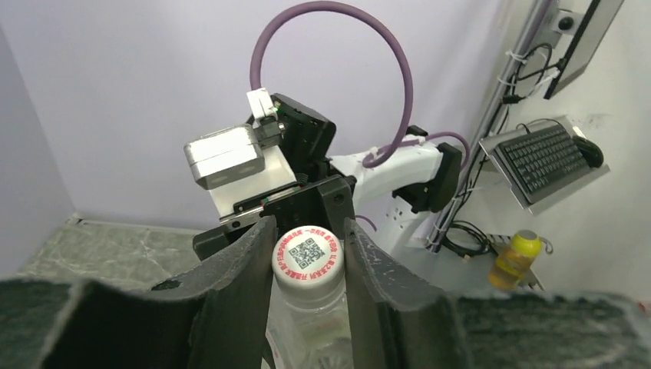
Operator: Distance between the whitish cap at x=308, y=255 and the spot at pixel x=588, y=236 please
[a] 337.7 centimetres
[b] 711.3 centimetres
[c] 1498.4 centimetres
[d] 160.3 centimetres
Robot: d
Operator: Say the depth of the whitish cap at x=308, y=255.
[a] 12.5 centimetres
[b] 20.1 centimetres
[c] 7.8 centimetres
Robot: a
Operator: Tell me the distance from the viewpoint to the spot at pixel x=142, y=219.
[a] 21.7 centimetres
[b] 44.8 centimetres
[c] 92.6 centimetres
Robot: c
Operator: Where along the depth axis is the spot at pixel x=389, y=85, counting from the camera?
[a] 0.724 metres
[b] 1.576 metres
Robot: a
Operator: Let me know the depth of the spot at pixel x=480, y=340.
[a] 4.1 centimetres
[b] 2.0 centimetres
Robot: a
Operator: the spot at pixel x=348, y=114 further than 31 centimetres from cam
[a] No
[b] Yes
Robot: b
